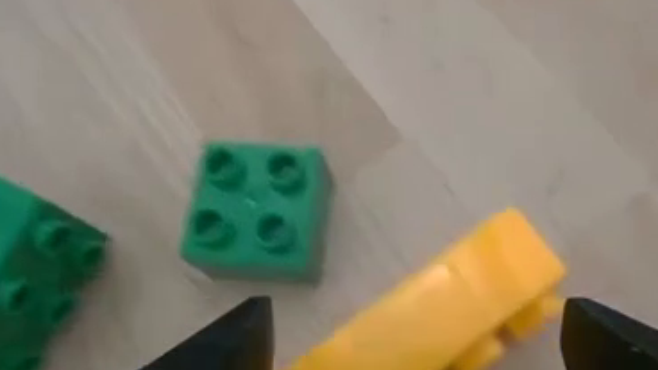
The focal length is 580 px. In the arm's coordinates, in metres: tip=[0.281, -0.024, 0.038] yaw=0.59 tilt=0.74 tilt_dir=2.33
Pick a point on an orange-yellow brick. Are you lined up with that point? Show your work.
Orange-yellow brick: at (415, 353)
Spot straight below the gripper: (425, 335)
Gap right in the picture ≈ -0.002 m
Gap up in the picture ≈ -0.003 m
Picture right, in the arm's axes = (cos(yaw), sin(yaw)) = (cos(0.59), sin(0.59)) = (0.831, 0.556)
Picture up, in the arm's axes = (-sin(yaw), cos(yaw)) = (-0.556, 0.831)
Move = gap right × picture right + gap up × picture up = -0.002 × (0.831, 0.556) + (-0.003) × (-0.556, 0.831) = (0.000, -0.004) m
Goal = tip + move = (0.281, -0.024) + (0.000, -0.004) = (0.281, -0.028) m
Length of the move = √(0.000² + (-0.004)²) = 0.004 m
Lined up (within 0.02 m)? 0.004 < 0.02, so yes
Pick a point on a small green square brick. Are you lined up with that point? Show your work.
Small green square brick: at (254, 211)
Spot straight below the gripper: (425, 335)
Gap right in the picture ≈ -0.040 m
Gap up in the picture ≈ 0.032 m
Picture right, in the arm's axes = (cos(yaw), sin(yaw)) = (cos(0.59), sin(0.59)) = (0.831, 0.556)
Picture up, in the arm's axes = (-sin(yaw), cos(yaw)) = (-0.556, 0.831)
Move = gap right × picture right + gap up × picture up = -0.040 × (0.831, 0.556) + 0.032 × (-0.556, 0.831) = (-0.051, 0.004) m
Goal = tip + move = (0.281, -0.024) + (-0.051, 0.004) = (0.230, -0.020) m
Length of the move = √((-0.051)² + 0.004²) = 0.051 m
Lined up (within 0.02 m)? 0.051 ≥ 0.02, so no
